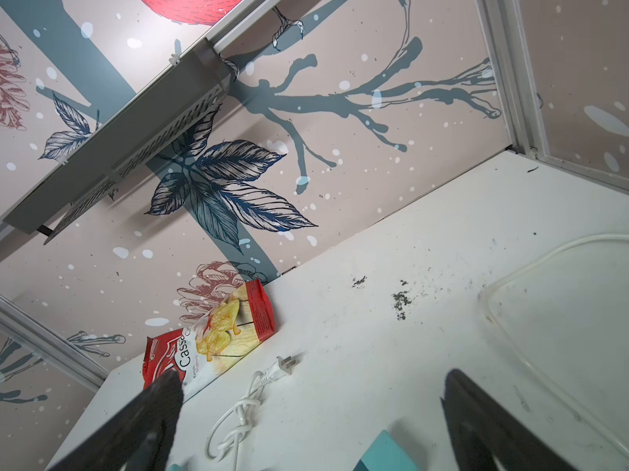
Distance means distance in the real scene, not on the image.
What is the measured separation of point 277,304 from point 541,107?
1.902ft

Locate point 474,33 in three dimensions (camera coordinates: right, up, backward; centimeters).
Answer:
(26.9, 31.8, -44.2)

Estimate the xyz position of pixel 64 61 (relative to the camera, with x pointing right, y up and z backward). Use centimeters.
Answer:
(-44.2, 28.9, -45.9)

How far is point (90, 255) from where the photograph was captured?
626mm

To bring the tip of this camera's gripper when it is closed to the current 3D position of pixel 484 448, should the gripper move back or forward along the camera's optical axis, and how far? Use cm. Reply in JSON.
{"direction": "back", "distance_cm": 1.9}

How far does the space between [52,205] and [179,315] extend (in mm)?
394

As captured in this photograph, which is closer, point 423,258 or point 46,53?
point 423,258

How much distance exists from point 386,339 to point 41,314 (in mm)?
884

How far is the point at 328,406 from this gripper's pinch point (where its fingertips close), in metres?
0.267

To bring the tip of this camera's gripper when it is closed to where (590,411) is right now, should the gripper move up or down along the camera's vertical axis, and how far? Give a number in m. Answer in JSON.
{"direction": "down", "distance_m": 0.075}

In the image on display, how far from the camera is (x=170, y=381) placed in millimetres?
88

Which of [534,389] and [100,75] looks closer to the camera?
[534,389]

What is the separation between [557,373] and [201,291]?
2.193 feet

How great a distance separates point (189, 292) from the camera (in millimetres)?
677

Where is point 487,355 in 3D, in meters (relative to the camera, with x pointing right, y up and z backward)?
(0.172, -0.112, -0.267)

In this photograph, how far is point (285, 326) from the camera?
47.4 centimetres

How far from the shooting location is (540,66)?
41.0 cm

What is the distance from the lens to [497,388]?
0.243 m

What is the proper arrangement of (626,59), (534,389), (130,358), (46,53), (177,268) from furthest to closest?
1. (130,358)
2. (177,268)
3. (46,53)
4. (626,59)
5. (534,389)

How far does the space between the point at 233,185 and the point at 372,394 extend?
0.444 meters

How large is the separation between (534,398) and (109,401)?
827 mm

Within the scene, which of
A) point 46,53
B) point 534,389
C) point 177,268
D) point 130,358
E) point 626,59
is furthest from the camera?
point 130,358

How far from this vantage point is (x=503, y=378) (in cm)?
24.5

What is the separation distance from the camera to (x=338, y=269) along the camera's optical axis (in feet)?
1.680

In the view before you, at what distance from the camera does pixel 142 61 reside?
461mm

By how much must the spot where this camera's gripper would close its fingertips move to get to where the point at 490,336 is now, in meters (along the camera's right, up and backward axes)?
(0.184, -0.049, -0.182)

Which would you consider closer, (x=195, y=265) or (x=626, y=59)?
(x=626, y=59)
